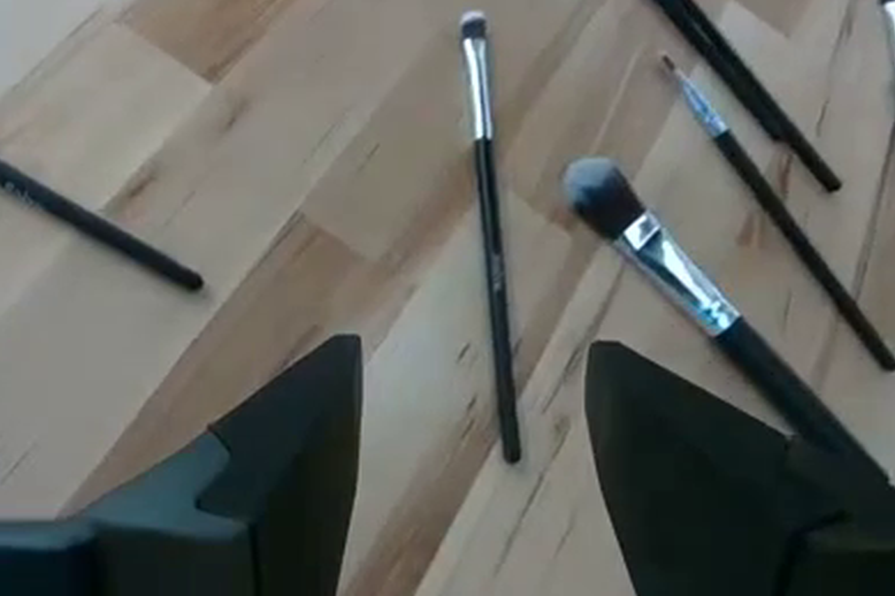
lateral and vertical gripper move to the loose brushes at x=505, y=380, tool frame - right by 1.5 centimeters, down by 5.9 centimeters
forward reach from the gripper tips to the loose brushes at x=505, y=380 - 10.2 centimeters
